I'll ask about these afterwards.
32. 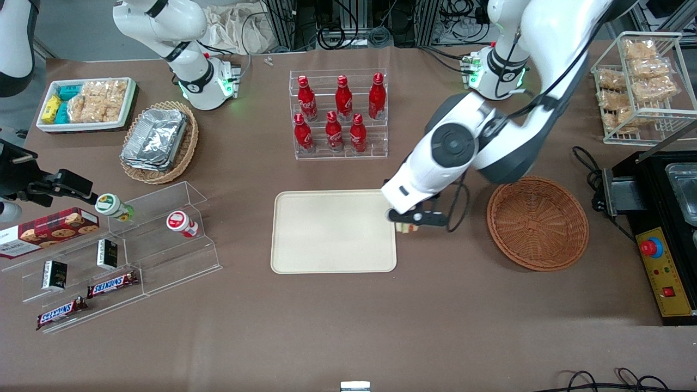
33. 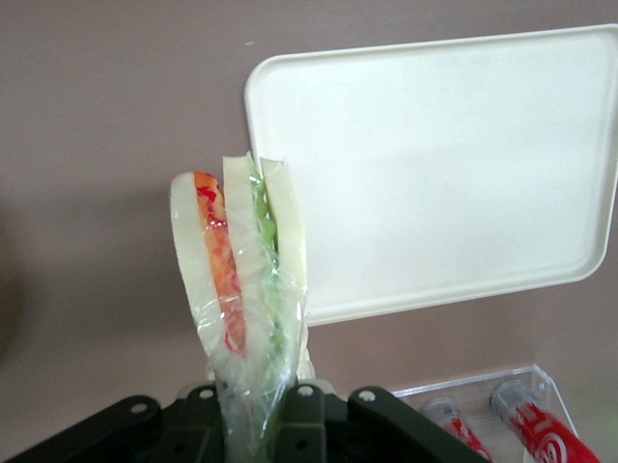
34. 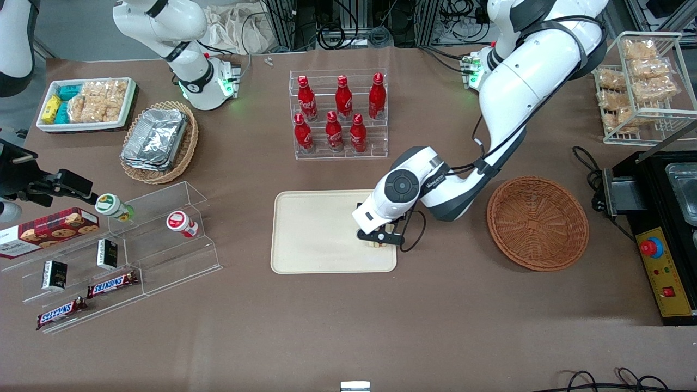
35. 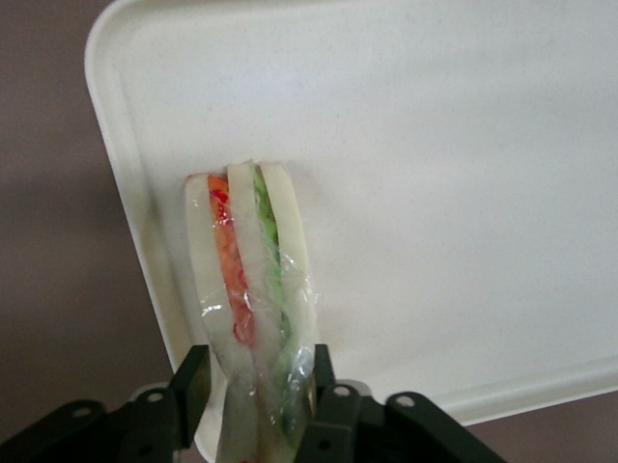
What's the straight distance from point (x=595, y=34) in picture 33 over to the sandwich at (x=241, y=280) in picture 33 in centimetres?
42.7 cm.
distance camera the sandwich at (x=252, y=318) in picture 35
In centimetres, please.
14.4 cm.
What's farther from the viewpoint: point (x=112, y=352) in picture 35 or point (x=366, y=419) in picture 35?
Point (x=112, y=352) in picture 35.
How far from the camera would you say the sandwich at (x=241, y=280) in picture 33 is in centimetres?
12.6 cm.
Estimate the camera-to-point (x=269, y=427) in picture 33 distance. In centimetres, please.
10.8 cm.
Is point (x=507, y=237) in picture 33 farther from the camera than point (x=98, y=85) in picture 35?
Yes.
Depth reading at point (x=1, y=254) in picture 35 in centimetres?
18.6 cm.
